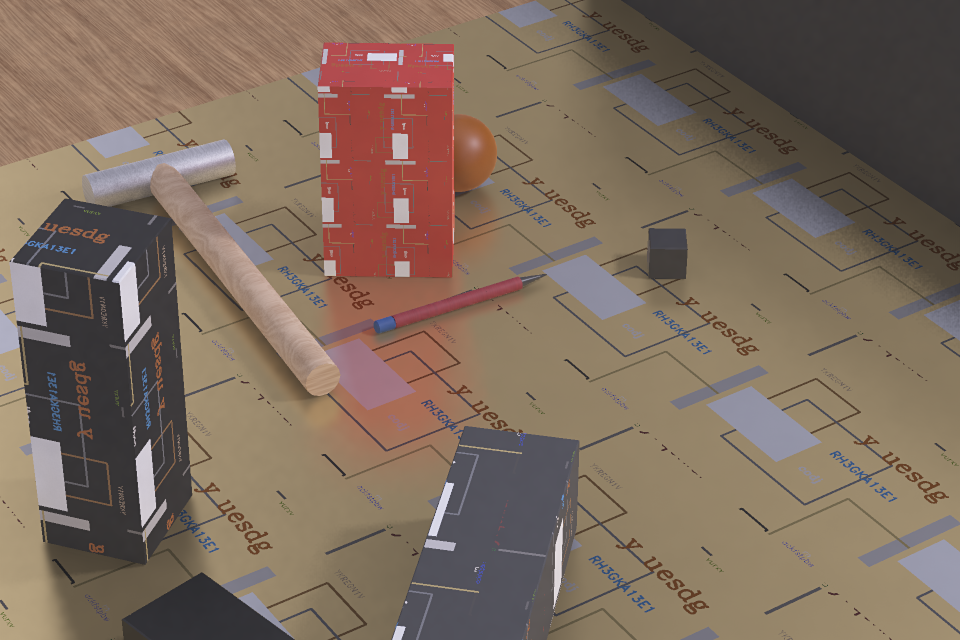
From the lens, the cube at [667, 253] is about six feet away.
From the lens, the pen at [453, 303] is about six feet away.
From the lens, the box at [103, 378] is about five feet away.
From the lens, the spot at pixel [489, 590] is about five feet away.
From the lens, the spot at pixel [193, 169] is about six feet away.
